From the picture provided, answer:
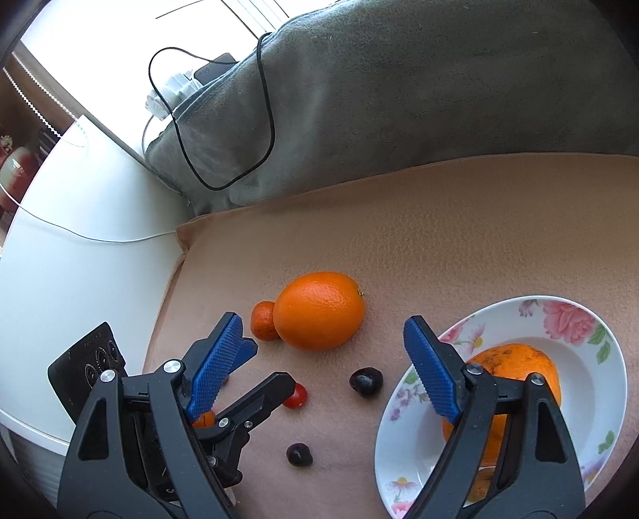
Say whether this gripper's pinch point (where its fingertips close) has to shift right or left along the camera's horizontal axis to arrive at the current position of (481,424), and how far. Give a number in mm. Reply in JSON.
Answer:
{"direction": "right", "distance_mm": 43}

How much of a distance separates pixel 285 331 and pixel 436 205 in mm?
176

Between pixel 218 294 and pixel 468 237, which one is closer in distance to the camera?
pixel 468 237

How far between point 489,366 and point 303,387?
0.507 feet

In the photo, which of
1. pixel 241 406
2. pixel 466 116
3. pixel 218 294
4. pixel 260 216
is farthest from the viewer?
pixel 260 216

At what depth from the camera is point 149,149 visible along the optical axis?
34.2 cm

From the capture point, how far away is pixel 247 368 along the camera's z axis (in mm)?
244

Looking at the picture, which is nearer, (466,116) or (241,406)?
(241,406)

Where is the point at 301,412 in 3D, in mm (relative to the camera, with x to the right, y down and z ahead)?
(-18, 143, 186)

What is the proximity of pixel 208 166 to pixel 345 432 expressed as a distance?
0.350 meters

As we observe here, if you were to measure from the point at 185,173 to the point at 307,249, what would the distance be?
0.269 metres

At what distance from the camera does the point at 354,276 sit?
230 mm

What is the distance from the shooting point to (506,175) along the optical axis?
17.6cm

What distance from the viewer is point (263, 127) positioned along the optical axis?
232mm

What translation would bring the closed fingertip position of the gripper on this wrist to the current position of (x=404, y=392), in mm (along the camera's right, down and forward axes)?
(51, 53, 2)

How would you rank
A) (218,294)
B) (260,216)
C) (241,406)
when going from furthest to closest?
1. (260,216)
2. (218,294)
3. (241,406)

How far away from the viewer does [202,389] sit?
0.220ft

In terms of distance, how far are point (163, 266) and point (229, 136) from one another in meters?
0.323

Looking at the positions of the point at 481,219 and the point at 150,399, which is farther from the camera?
the point at 481,219

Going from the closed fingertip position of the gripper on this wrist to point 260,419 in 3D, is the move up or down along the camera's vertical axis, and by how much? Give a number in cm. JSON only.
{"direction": "down", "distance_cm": 5.9}

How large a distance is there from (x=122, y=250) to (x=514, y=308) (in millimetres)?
550

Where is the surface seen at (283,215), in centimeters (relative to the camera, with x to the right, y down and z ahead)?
(-5.2, -5.1, 33.5)

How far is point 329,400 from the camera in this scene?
0.593ft

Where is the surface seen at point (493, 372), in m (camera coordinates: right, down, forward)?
(0.084, 0.059, 0.088)

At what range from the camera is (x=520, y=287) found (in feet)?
0.460

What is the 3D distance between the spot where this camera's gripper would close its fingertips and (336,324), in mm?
47

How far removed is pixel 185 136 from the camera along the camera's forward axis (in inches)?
10.09
